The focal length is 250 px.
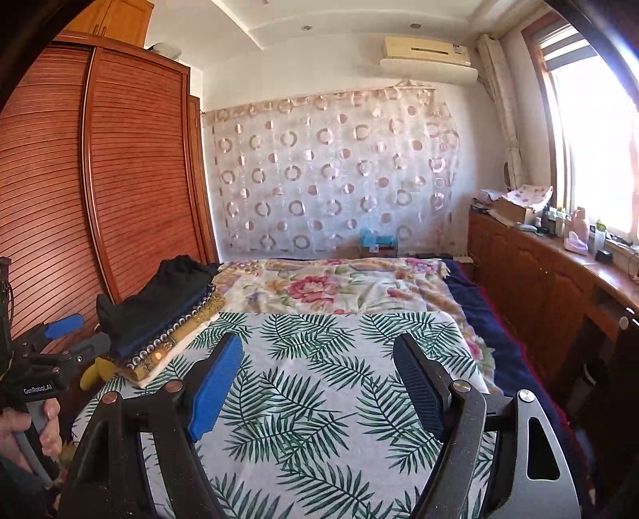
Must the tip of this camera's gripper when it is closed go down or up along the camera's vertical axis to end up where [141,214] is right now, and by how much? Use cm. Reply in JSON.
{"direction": "up", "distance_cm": 30.2}

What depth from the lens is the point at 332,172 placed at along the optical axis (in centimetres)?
196.9

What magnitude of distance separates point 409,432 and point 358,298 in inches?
34.79

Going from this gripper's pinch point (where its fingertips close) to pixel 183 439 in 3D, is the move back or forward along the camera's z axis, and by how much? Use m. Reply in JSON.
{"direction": "back", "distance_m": 0.077}

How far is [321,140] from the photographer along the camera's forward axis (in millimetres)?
1871

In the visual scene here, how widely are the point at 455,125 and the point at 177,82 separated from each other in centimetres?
212.2

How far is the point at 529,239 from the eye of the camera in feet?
3.478

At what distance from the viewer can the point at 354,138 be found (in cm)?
182.9

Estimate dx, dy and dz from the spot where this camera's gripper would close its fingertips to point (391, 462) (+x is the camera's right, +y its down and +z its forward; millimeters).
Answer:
(85, 186, 89)

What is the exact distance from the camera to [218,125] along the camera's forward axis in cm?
191.2

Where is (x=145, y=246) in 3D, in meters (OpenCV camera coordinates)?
(-0.780, -0.119, 0.924)

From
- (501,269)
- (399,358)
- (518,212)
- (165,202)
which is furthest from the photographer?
(501,269)

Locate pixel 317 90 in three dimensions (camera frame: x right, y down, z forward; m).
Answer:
(-0.004, -1.575, 1.712)

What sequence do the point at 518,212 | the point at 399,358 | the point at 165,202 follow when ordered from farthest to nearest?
the point at 518,212 → the point at 165,202 → the point at 399,358

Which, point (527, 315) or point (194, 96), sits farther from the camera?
point (194, 96)

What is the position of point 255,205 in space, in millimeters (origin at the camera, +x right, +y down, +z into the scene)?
(-575, -617, 2166)

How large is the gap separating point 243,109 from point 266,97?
238 millimetres

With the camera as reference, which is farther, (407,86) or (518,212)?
(407,86)

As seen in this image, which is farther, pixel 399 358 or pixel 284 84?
pixel 284 84

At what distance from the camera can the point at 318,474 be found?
0.215 m

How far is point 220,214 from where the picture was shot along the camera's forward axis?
7.354 ft

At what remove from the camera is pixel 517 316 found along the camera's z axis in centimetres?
118.5

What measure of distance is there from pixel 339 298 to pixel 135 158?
116.2 cm

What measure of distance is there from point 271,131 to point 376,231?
1.282 m

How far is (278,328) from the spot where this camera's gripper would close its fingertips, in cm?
39.3

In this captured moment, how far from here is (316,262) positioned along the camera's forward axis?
1531 mm

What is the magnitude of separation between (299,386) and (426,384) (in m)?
0.312
